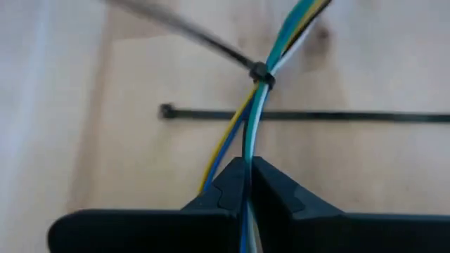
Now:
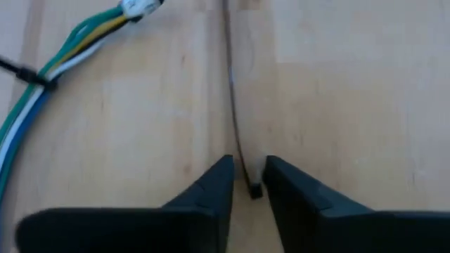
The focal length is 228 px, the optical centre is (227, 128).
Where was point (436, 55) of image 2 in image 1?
out of view
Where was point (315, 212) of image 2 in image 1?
on the gripper
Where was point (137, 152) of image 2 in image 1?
hidden
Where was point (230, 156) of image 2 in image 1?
on the gripper
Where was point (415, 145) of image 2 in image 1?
out of view
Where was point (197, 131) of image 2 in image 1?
hidden
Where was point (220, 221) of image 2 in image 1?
on the gripper
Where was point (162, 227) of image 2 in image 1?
on the gripper
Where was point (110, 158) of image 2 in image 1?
hidden
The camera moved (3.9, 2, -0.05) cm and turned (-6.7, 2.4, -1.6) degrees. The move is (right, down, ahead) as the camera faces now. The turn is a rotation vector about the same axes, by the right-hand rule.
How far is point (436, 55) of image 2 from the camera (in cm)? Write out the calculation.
Match in image 1: out of view, so can't triangulate
Estimated depth ≈ 10.9 cm
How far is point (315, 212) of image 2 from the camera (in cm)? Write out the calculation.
Match in image 1: it moves with the camera, so can't triangulate
Estimated depth ≈ 6.2 cm
